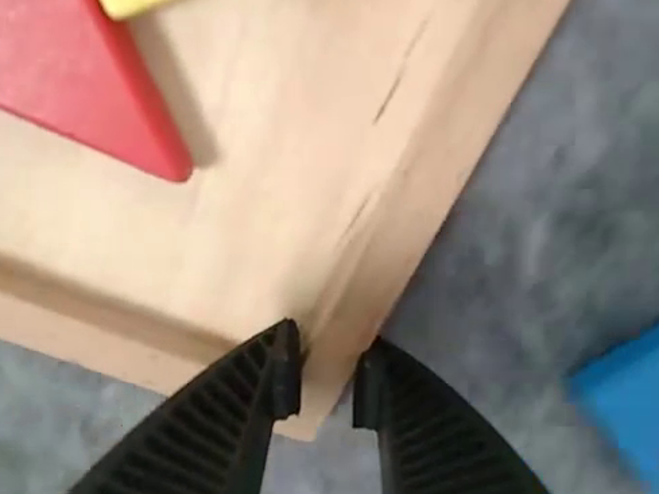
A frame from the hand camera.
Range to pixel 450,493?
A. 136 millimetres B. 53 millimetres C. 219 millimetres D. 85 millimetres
D
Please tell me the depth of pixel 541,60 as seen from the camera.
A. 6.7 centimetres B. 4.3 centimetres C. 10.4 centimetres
C
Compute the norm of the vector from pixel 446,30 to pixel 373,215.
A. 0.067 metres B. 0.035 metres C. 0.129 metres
B
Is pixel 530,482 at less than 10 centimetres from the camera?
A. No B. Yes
B
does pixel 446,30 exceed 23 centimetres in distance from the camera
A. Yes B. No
B
